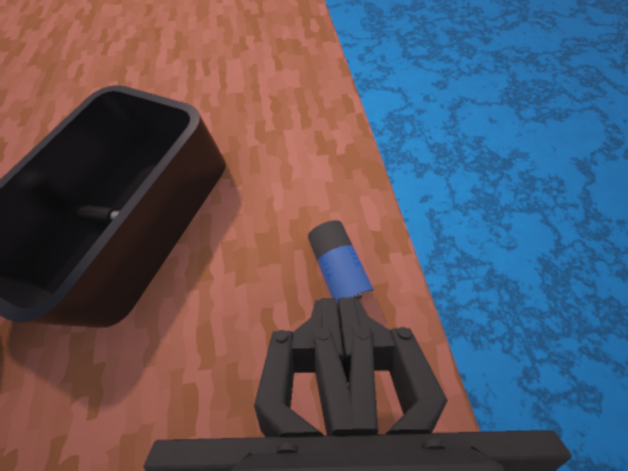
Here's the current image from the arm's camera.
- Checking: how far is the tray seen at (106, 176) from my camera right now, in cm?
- Around 21 cm.
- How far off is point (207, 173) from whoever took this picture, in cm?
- Around 20 cm.
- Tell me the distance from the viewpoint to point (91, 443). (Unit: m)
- Around 0.14 m.
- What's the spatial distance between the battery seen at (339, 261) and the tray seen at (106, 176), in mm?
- Around 214 mm.
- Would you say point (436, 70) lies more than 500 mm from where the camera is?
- Yes.
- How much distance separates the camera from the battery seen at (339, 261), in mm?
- Around 151 mm.
